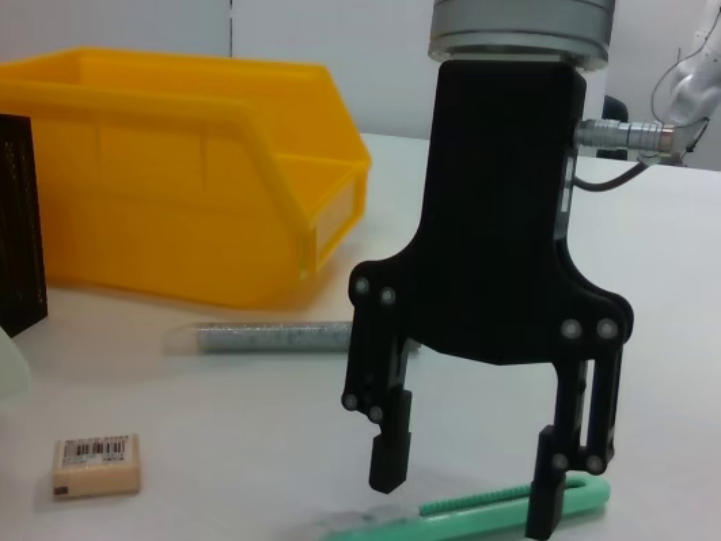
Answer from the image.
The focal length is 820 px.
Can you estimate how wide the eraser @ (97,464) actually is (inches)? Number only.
0.8
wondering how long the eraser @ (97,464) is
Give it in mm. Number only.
32
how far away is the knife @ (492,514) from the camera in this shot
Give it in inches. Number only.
11.6
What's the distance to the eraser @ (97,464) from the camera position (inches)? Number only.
12.1
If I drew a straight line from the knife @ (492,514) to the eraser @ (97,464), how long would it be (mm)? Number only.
143
